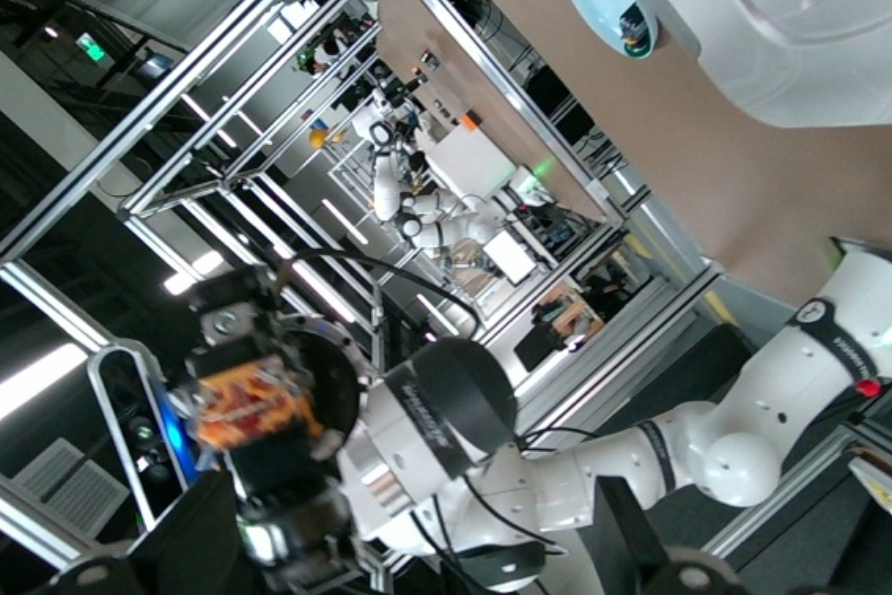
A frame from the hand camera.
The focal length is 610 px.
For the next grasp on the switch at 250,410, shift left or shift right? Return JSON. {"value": "left"}
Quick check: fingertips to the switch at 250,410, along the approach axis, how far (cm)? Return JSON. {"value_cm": 14.3}
